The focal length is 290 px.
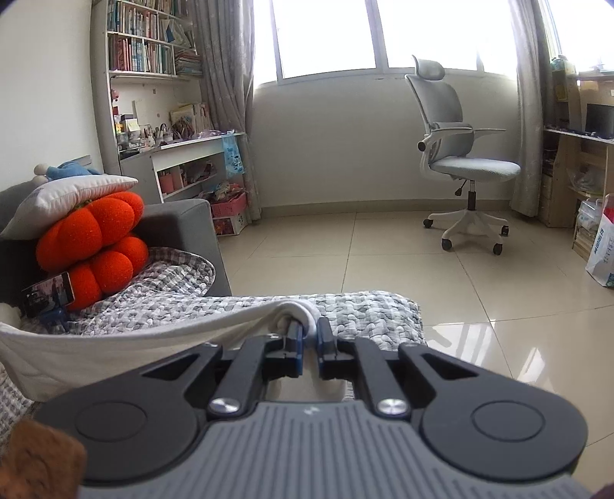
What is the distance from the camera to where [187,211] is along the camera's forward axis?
762mm

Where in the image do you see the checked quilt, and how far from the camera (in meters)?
(357, 311), 0.432 meters

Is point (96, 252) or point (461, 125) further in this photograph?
point (461, 125)

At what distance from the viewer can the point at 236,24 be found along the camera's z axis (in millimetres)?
1462

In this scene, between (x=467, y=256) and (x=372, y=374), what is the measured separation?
1.477 metres

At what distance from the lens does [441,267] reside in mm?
1258

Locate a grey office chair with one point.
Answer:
(461, 154)

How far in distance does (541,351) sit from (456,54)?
1.970 metres

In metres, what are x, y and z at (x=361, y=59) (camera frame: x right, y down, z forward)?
(0.379, -1.395, 1.669)

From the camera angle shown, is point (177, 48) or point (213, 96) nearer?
point (177, 48)

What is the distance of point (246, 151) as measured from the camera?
6.404 feet

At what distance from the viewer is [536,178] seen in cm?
143.6

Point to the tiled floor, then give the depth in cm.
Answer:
(384, 250), 151.9 cm

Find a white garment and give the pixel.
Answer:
[127, 338]

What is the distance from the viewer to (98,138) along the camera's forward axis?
3.642 ft

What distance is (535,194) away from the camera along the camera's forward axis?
1481 millimetres

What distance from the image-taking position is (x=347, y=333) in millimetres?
392

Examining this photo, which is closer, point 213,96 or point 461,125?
point 461,125

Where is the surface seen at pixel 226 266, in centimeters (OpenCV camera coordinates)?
(-46.7, 6.4, 159.1)

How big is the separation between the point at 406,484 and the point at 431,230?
180.1 centimetres

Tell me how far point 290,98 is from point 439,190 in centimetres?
128.7
